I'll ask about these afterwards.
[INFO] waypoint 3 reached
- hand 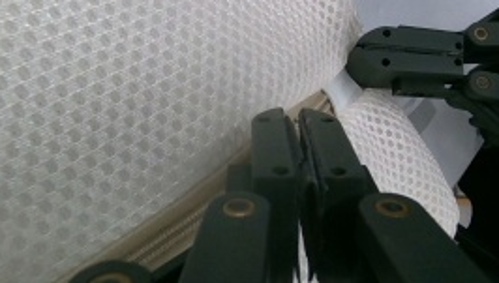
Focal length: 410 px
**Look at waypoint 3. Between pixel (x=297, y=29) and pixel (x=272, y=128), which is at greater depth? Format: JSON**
{"answer": "pixel (x=297, y=29)"}

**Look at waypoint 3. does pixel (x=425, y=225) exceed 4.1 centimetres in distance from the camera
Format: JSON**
{"answer": true}

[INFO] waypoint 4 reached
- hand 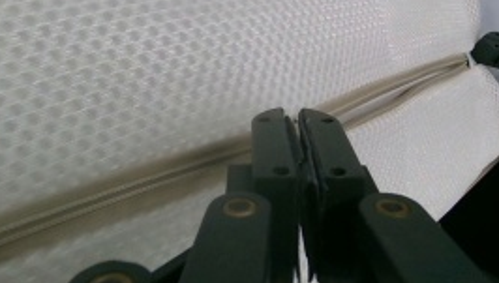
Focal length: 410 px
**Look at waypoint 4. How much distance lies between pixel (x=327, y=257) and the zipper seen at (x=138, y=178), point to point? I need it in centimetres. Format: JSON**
{"answer_cm": 7.6}

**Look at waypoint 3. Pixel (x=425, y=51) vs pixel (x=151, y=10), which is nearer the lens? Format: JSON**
{"answer": "pixel (x=151, y=10)"}

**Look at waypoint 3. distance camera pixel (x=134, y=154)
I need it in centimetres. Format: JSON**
{"answer_cm": 10.8}

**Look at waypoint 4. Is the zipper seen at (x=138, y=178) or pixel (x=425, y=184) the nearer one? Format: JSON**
{"answer": "zipper seen at (x=138, y=178)"}

